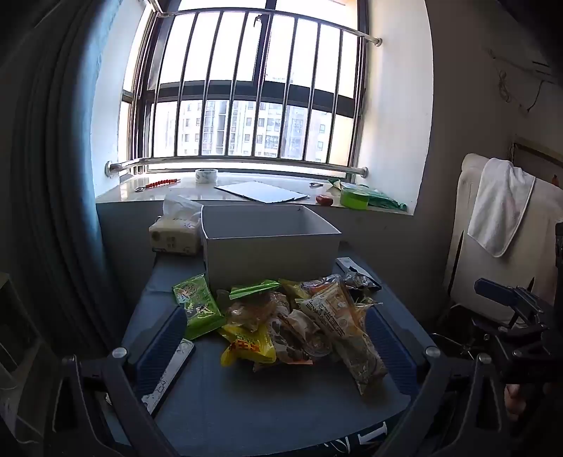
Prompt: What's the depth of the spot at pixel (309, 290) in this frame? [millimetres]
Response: Close to 389 mm.

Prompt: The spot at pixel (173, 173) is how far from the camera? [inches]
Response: Looks like 38.6 in.

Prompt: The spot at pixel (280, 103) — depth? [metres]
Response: Roughly 0.885 m from the viewpoint.

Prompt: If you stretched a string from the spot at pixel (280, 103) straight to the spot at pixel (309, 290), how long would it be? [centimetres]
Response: Estimated: 91.2 cm.

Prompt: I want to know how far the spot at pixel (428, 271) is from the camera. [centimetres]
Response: It's 90.4 cm away.

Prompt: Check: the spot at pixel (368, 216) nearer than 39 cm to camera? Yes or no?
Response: no

